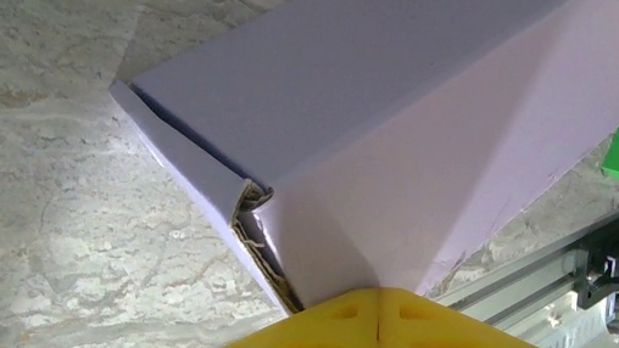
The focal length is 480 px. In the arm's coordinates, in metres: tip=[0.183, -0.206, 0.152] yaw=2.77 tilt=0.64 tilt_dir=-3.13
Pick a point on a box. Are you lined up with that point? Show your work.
Box: pixel (459, 113)
Where the gripper would land, going straight down: (189, 159)
Gap right in the image ≈ 0.020 m
Gap up in the image ≈ 0.038 m
Image right, in the arm's axes = (cos(yaw), sin(yaw)) = (cos(2.77), sin(2.77)) = (-0.932, 0.363)
Image up, in the arm's axes = (-sin(yaw), cos(yaw)) = (-0.363, -0.932)
Move = gap right * image right + gap up * image up = 0.020 * (-0.932, 0.363) + 0.038 * (-0.363, -0.932) = (-0.032, -0.028) m
New position = tip + move = (0.183, -0.206) + (-0.032, -0.028) = (0.151, -0.234) m
Distance to move = sqrt((-0.032)^2 + (-0.028)^2) = 0.043 m
Lined up (within 0.02 m)? 0.043 >= 0.02, so no
